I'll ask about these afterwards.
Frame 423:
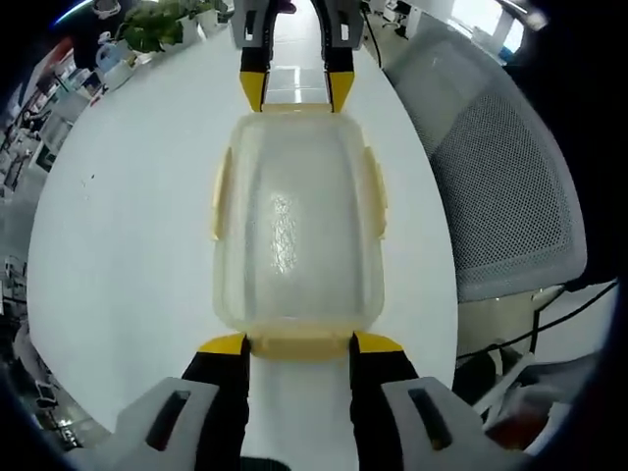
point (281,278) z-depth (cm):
17.5
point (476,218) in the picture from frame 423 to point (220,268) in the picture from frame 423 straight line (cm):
29.4
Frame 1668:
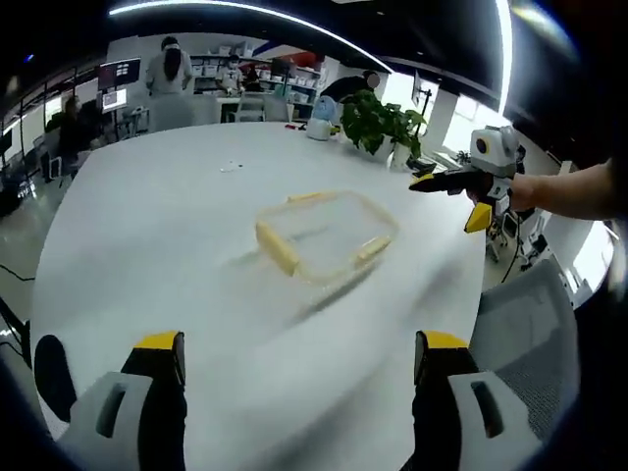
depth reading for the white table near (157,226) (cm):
26.6
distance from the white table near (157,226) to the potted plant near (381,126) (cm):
75.7
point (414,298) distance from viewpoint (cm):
26.6
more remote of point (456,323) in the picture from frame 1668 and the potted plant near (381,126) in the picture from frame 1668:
potted plant near (381,126) in the picture from frame 1668
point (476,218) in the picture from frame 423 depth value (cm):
19.0
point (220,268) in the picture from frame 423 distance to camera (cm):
18.7
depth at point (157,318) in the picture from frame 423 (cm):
18.0
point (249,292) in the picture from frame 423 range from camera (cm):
17.4
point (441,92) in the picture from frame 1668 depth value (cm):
373.0
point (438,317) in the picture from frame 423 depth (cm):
18.2
